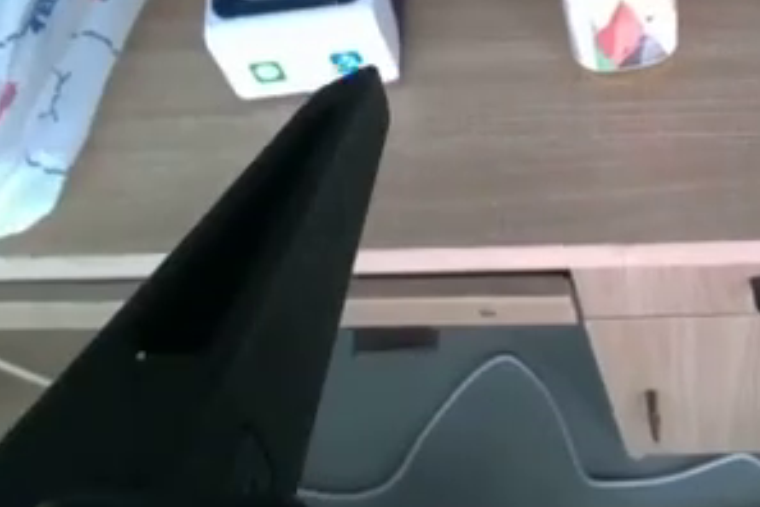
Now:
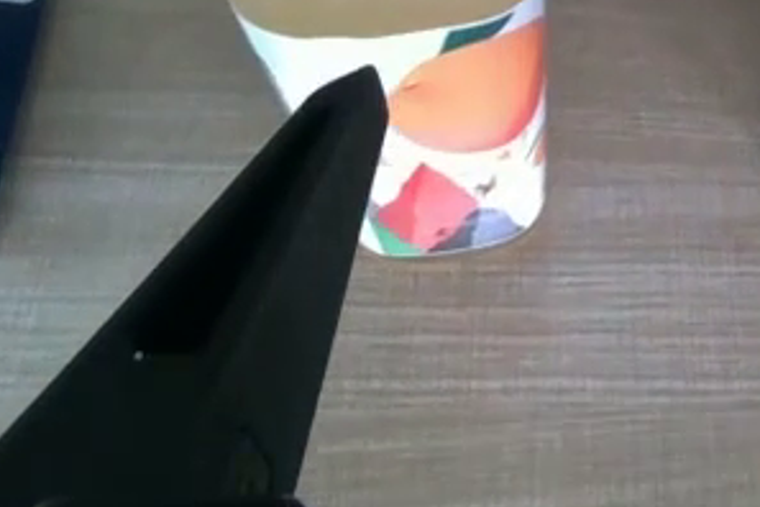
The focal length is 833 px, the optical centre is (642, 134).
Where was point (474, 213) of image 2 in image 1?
[642, 37]
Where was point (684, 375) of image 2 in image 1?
[758, 129]
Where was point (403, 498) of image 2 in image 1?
[614, 183]
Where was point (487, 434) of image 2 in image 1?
[654, 156]
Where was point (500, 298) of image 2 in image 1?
[656, 95]
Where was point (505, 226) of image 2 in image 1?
[657, 50]
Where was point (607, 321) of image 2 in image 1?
[715, 105]
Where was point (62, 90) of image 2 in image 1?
[422, 8]
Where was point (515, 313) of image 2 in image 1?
[665, 102]
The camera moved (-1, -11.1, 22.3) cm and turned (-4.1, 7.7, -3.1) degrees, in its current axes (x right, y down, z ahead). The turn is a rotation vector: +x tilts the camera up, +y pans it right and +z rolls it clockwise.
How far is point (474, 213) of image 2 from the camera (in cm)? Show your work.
Match in image 1: (642, 37)
Lens distortion: small
Corrected for the turn = (642, 37) rotated by (4.1, -7.7, 3.1) degrees = (536, -28)
Parallax in y = -28 - 213 = -241 px
Pixels from centre = -28 - 134 = -162 px
Depth = (focal length * move down - pixels from centre * move ahead) / parallax = (833 * (-11.1) - (-162) * 22.3) / (-241) = (-9246.3 - (-3612.6)) / (-241) = -5633.7 / (-241) = 23.4 cm
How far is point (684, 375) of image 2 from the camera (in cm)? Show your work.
Match in image 1: (758, 129)
Lens distortion: small
Corrected for the turn = (758, 129) rotated by (4.1, -7.7, 3.1) degrees = (647, 73)
Parallax in y = 73 - 375 = -302 px
Pixels from centre = 73 - 134 = -61 px
Depth = (focal length * move down - pixels from centre * move ahead) / parallax = (833 * (-11.1) - (-61) * 22.3) / (-302) = (-9246.3 - (-1360.3)) / (-302) = -7886 / (-302) = 26.1 cm
